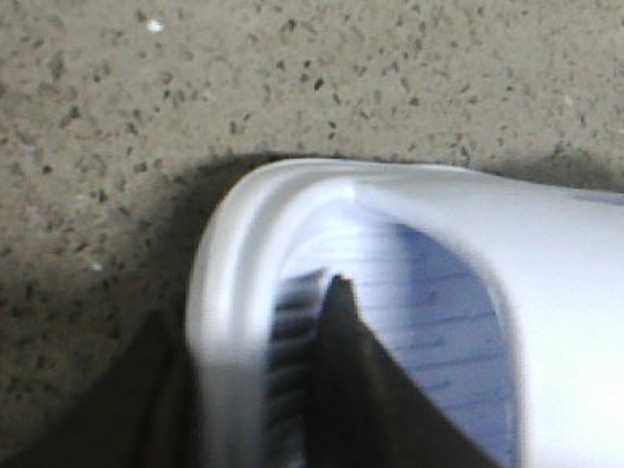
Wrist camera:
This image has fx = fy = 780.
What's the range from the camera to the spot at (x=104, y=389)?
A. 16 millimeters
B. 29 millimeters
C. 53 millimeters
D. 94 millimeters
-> D. 94 millimeters
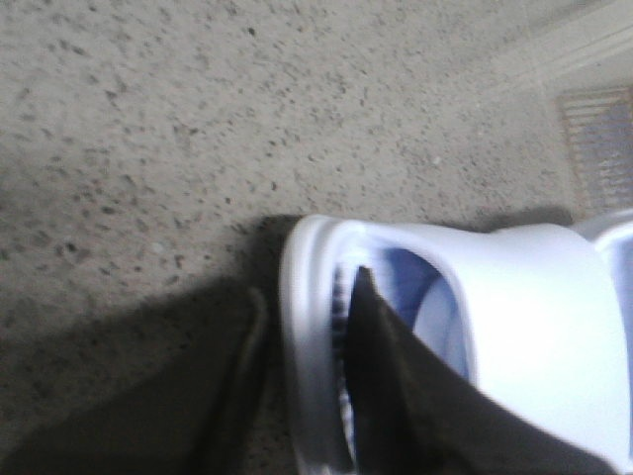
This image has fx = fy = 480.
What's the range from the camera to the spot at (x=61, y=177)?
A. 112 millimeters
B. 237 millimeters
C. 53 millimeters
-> A. 112 millimeters
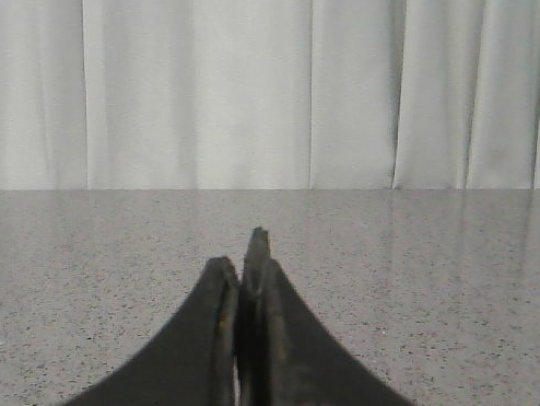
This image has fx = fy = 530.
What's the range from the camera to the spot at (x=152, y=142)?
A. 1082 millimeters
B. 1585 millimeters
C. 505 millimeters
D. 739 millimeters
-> D. 739 millimeters
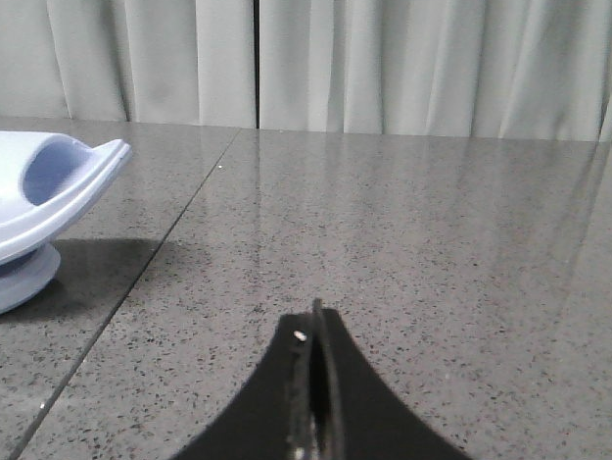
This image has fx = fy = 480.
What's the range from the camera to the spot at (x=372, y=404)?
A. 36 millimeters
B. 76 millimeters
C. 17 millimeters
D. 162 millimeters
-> B. 76 millimeters
